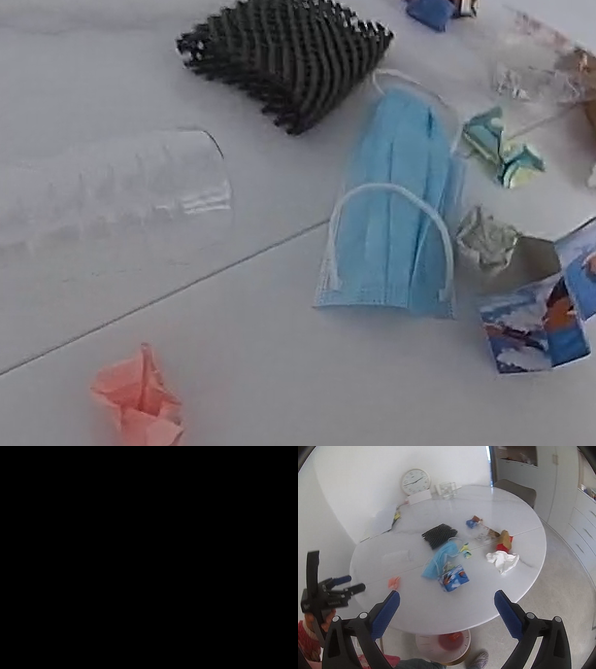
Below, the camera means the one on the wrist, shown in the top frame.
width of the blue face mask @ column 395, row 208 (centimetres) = 6.2
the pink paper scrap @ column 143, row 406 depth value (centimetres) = 25.9
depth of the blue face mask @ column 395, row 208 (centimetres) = 31.2
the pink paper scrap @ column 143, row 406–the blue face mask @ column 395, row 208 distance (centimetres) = 16.0
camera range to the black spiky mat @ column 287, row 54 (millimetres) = 378
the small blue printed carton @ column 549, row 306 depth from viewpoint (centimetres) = 27.4
